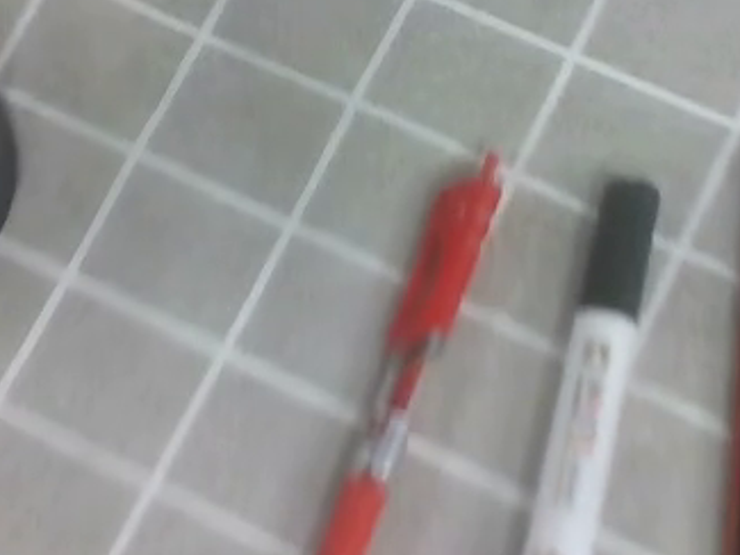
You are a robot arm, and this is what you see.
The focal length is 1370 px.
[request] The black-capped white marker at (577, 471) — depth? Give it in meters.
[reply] 0.344 metres
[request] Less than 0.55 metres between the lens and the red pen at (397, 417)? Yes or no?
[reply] yes
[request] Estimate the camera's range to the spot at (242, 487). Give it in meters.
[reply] 0.359 metres
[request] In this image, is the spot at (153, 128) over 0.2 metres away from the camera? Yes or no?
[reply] yes
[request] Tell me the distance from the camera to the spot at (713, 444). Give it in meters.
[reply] 0.356 metres
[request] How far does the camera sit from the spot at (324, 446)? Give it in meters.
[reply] 0.361 metres
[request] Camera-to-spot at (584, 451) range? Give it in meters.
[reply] 0.345 metres
